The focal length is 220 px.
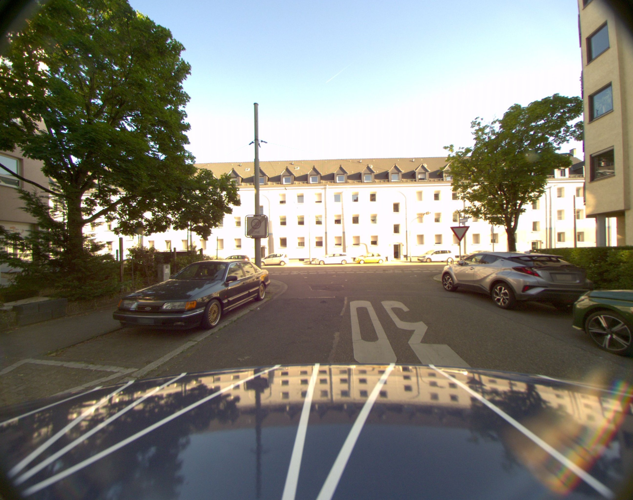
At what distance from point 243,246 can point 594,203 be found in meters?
31.4

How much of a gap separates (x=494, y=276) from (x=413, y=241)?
2635 centimetres

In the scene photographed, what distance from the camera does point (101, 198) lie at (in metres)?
10.5

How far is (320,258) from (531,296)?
22.8 m

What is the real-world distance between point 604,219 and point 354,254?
2211 centimetres

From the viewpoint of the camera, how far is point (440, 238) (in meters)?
31.4

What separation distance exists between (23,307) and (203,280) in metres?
3.96

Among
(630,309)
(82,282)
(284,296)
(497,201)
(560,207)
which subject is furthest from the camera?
(560,207)

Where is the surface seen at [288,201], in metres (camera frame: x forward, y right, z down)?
(31.29, -4.12, -7.11)

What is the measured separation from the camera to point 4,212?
10.1 metres

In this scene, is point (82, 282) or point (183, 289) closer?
point (183, 289)

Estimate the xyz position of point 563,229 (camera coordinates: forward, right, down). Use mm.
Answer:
(30717, 34008, -3227)

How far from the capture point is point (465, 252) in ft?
102

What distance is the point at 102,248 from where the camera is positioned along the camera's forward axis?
5.72 m

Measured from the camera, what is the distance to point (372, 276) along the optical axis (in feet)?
45.9

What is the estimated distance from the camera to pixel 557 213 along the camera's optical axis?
102 ft

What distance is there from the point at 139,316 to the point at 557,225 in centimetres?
4544

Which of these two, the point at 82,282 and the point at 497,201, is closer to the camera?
the point at 82,282

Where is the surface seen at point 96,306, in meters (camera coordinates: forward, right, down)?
(5.98, -5.97, 1.46)

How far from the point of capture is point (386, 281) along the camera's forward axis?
472 inches

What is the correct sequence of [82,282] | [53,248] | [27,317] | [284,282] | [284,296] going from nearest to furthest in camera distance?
[27,317]
[53,248]
[82,282]
[284,296]
[284,282]

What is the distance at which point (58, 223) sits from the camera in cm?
515

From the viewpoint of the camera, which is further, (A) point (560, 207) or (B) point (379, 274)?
(A) point (560, 207)
